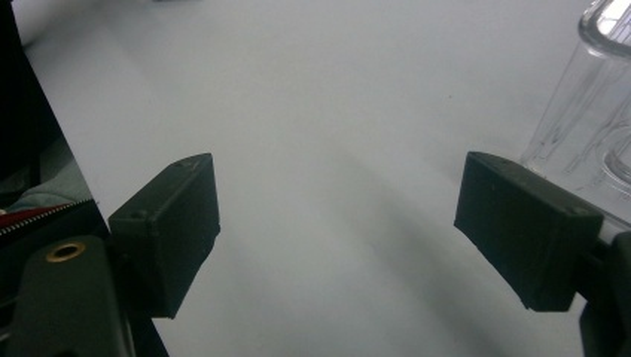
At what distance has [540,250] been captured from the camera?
0.226 ft

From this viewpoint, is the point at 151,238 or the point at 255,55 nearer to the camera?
the point at 151,238

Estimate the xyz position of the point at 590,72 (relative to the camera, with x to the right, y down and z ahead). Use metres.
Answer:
(0.127, -0.049, 0.148)

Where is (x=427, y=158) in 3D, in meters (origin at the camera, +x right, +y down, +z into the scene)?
(0.054, -0.009, 0.154)

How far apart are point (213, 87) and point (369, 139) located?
0.400 ft

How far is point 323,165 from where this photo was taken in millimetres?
170

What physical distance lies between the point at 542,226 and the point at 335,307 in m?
0.091

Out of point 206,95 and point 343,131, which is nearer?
point 343,131

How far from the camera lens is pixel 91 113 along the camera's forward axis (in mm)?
256

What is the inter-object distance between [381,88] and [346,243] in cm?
8.9

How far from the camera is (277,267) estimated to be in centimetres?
15.3

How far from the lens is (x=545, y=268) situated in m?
0.068

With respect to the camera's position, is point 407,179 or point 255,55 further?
point 255,55

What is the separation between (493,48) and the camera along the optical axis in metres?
0.170

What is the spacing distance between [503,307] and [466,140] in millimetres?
73

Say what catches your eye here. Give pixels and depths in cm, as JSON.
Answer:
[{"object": "tray", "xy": [594, 112], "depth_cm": 13.9}]

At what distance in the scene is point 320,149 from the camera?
0.175 metres

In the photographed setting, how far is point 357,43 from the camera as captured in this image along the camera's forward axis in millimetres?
201
